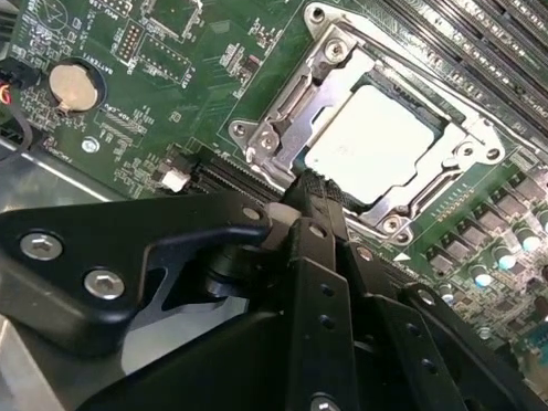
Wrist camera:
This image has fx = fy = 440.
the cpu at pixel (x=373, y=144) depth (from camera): 18.1 cm
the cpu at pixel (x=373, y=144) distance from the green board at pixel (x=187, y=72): 8.1 cm
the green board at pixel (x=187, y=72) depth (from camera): 18.1 cm
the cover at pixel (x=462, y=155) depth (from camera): 18.1 cm
